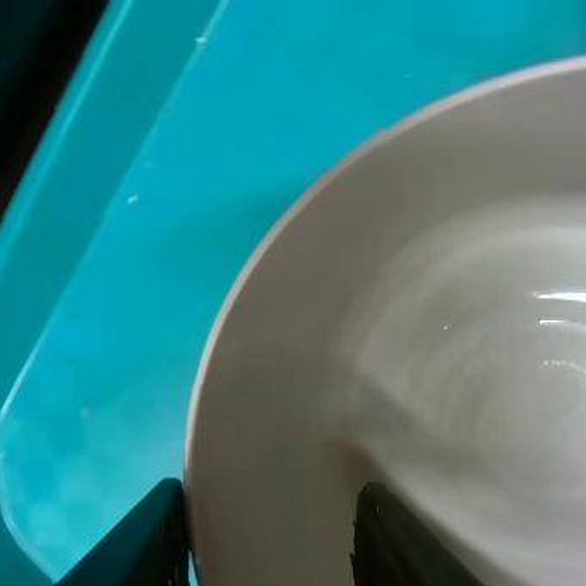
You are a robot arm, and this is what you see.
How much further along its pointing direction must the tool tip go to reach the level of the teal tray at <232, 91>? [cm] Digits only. 7.0
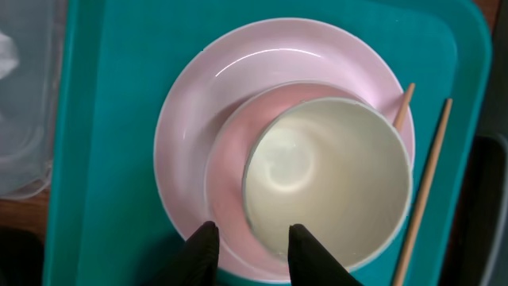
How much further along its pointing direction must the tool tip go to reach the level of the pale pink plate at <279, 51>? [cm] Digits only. 12.4
